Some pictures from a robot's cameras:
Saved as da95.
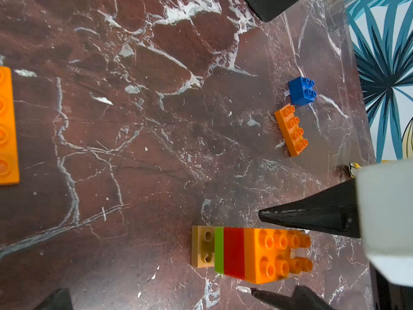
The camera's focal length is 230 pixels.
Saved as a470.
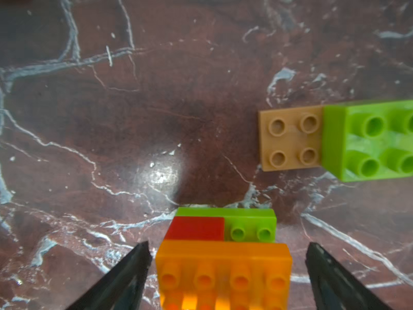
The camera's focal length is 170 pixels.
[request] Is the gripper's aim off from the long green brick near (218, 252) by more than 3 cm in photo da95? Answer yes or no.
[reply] yes
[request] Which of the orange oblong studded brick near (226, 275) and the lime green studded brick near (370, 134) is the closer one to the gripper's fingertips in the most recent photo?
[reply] the orange oblong studded brick
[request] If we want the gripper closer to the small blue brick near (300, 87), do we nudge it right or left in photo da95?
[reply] right
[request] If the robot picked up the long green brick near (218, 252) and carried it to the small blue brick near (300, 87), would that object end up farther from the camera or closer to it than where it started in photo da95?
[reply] farther
